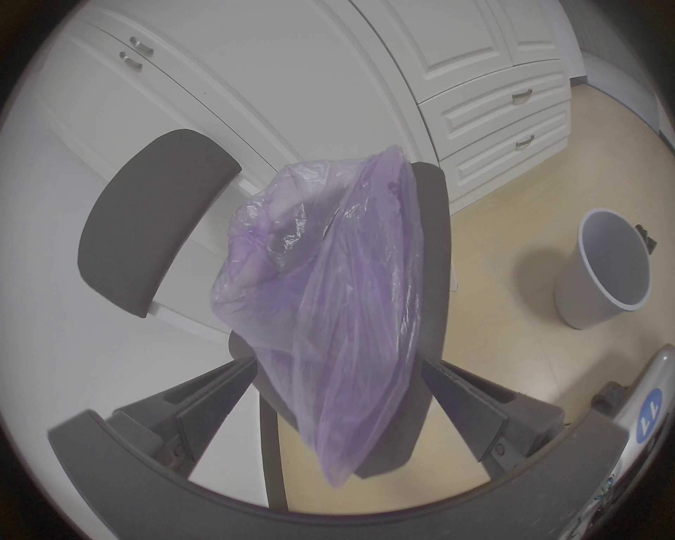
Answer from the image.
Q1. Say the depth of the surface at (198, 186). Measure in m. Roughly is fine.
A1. 0.29 meters

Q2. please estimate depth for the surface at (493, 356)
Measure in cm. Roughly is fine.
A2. 36 centimeters

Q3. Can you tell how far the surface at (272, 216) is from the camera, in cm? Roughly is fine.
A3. 26 centimeters

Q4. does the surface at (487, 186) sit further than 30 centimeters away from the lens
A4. Yes

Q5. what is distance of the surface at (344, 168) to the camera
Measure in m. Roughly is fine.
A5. 0.26 meters

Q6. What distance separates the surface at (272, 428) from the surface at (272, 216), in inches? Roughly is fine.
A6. 34 inches

